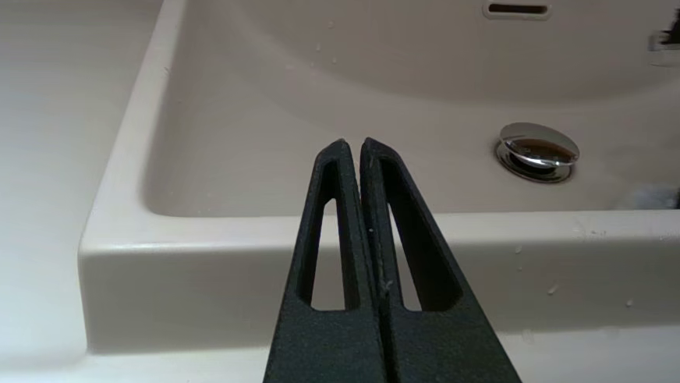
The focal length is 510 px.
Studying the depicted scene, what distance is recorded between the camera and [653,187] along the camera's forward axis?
42.8cm

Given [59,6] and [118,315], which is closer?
[118,315]

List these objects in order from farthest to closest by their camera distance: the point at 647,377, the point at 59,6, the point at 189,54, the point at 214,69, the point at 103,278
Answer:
1. the point at 59,6
2. the point at 214,69
3. the point at 189,54
4. the point at 647,377
5. the point at 103,278

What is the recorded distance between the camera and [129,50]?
391 mm

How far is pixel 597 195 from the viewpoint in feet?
1.382

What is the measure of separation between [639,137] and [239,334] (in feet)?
1.466

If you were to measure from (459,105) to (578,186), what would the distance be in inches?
5.50

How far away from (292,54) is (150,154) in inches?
11.43

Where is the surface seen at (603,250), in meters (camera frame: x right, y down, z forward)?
(0.100, 0.022, 0.200)

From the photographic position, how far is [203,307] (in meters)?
0.187

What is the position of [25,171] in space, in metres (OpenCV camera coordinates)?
(-0.180, -0.012, 0.278)

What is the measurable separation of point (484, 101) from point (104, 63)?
355 millimetres

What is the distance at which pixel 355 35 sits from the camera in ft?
1.559

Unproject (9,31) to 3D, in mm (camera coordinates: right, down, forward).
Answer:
(-271, -131, 396)

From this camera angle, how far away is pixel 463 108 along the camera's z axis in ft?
1.689

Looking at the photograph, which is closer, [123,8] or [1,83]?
[1,83]

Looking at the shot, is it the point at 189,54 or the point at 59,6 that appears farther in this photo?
the point at 59,6

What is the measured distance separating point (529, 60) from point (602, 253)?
0.360 metres

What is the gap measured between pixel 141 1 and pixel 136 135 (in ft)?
1.013

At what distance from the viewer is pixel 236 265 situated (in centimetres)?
17.7

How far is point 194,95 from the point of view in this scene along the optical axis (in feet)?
1.001

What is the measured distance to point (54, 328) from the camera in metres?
0.208

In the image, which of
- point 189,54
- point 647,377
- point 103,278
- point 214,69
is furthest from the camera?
point 214,69
